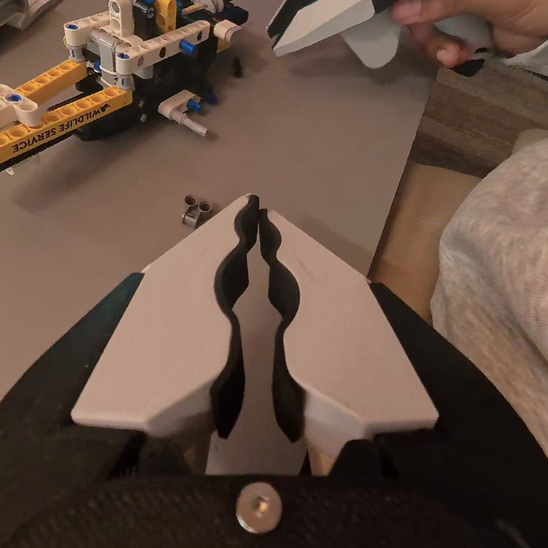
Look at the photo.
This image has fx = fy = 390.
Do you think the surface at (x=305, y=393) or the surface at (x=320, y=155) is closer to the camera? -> The surface at (x=305, y=393).
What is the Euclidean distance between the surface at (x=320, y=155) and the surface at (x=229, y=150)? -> 2.2 inches.
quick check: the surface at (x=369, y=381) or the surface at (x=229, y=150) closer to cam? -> The surface at (x=369, y=381).
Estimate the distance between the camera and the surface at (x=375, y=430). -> 2.6 inches.
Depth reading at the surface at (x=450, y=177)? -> 10.2 inches.
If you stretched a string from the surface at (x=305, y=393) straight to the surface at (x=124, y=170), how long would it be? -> 6.9 inches.
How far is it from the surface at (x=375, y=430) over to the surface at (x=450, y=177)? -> 9.3 inches.
